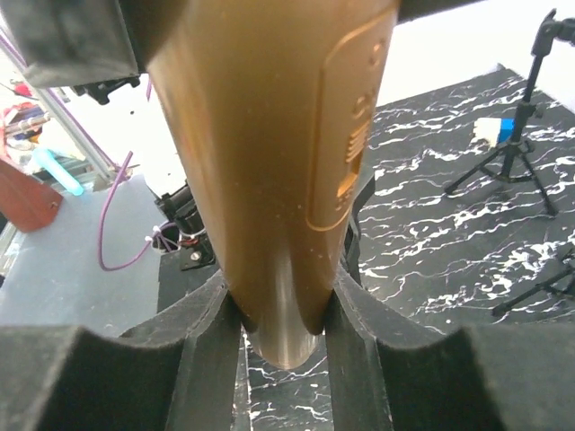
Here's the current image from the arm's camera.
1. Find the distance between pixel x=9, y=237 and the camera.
857 millimeters.
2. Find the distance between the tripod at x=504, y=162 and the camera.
578 millimeters.
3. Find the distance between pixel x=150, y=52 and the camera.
50 millimeters.
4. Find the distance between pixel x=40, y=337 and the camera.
33 millimeters.
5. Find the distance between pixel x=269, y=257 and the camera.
83 millimeters.
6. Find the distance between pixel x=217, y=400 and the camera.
86 millimeters.
